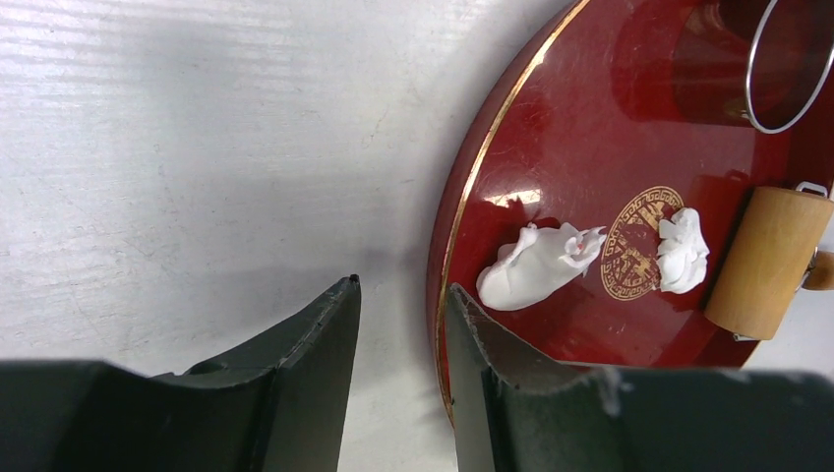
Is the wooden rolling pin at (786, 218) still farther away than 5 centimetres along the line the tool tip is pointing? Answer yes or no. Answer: yes
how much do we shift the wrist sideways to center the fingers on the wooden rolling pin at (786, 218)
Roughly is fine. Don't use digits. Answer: twenty-three centimetres right
